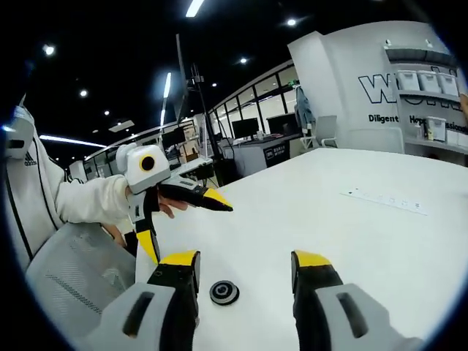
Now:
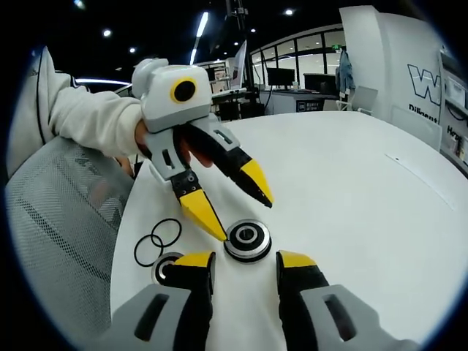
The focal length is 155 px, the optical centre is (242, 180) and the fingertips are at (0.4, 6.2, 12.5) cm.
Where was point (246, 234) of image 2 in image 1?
[221, 289]
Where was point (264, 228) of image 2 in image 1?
[232, 285]
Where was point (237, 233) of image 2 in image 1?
[216, 290]
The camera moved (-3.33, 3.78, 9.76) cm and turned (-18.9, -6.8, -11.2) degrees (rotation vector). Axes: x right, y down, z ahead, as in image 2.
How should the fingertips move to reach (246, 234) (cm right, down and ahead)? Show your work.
In image 1: (221, 289)
Lens distortion: too large to triangulate
Depth ≈ 13.2 cm
Right of the camera ≈ 0.4 cm
Down from the camera ≈ 4.8 cm
From the fingertips = (right, down, depth) - fingertips = (0.4, 4.8, 13.2) - (0.4, 6.2, 12.5) = (0.0, -1.4, 0.7) cm
Would closing now pinch that exact spot? maybe
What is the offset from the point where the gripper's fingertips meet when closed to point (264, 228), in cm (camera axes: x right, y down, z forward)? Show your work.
In image 1: (232, 285)
Lens distortion: too large to triangulate
Depth ≈ 13.5 cm
Right of the camera ≈ 2.0 cm
Down from the camera ≈ 4.4 cm
From the fingertips = (right, down, depth) - fingertips = (2.0, 4.4, 13.5) - (0.4, 6.2, 12.5) = (1.6, -1.8, 1.0) cm
Would closing now pinch that exact spot? maybe
